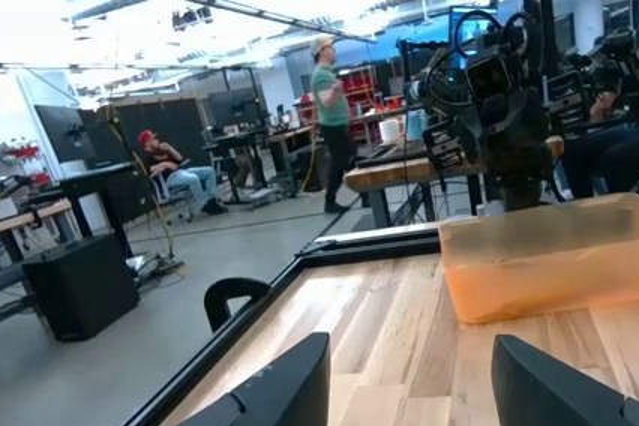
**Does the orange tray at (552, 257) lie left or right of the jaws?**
right

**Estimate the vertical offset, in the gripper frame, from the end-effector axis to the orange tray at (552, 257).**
down 9.4 cm

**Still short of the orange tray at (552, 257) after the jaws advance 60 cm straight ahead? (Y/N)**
N

